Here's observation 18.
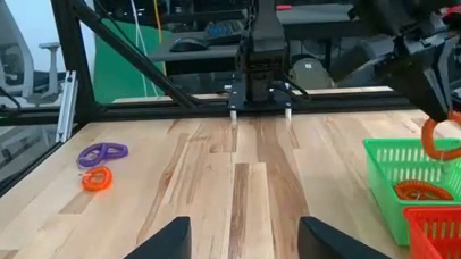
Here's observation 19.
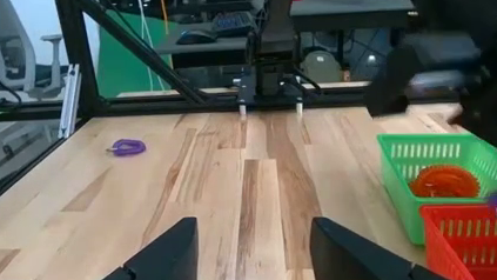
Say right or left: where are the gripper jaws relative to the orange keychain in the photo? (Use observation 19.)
left
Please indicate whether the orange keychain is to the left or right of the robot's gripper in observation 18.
left
